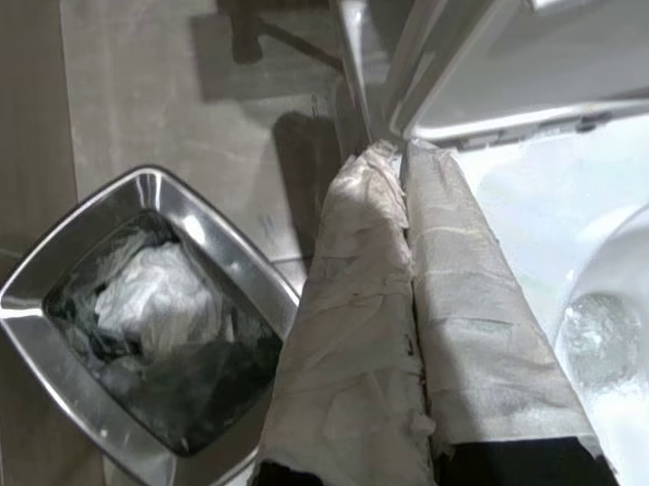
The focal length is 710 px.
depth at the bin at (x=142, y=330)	608 mm
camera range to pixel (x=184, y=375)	580 mm
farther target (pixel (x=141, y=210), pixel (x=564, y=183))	pixel (x=141, y=210)
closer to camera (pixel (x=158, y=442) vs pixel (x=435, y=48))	pixel (x=435, y=48)
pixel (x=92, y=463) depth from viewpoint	784 mm
